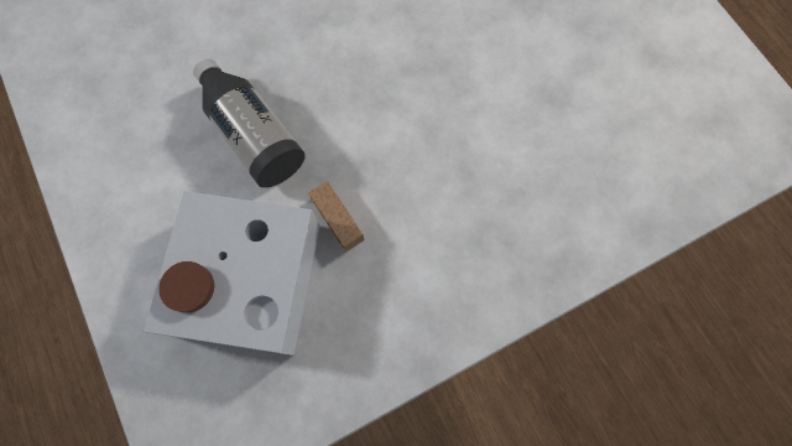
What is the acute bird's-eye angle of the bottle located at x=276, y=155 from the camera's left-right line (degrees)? 52°
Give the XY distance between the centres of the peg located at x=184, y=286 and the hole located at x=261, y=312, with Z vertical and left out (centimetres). 8 centimeters
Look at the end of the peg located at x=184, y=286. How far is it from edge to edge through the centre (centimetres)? 5 centimeters
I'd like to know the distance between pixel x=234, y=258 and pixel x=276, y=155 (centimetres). 12 centimeters
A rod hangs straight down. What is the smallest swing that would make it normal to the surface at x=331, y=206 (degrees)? 0°
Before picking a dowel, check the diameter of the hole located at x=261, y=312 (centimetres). 3 centimeters
